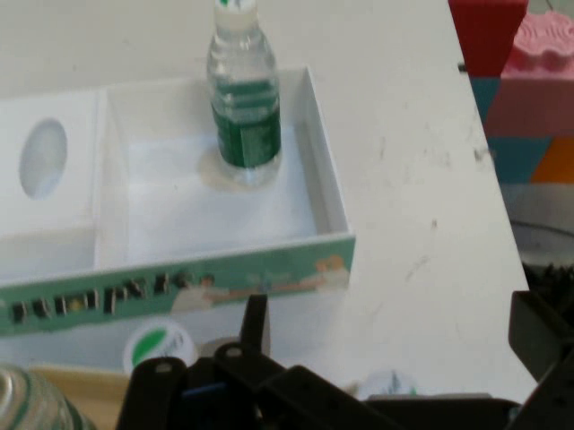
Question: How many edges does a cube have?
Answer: A cube has twelve edges.

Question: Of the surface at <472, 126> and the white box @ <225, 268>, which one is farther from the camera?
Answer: surface at <472, 126>

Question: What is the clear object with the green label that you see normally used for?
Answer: Holding a drink

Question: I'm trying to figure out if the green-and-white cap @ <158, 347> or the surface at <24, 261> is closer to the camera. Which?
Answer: green-and-white cap @ <158, 347>

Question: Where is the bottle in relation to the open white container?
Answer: The bottle is standing inside the open white container.

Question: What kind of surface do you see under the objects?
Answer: The objects are on a white surface with some scuff marks.

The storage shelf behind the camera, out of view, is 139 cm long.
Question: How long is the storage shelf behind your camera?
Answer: The storage shelf is 139 cm long.

